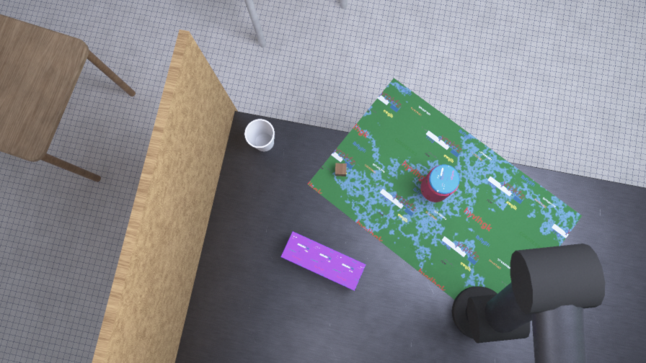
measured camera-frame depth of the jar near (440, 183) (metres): 1.35
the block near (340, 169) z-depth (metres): 1.48
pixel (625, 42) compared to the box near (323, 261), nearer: box near (323, 261)
